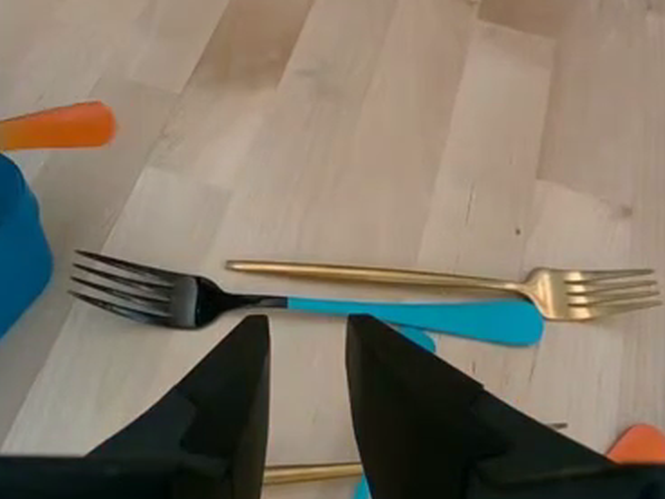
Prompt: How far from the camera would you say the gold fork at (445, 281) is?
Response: 10.8 inches

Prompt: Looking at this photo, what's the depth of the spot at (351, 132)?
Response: 12.1 inches

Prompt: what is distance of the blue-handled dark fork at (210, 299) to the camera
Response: 10.1 inches

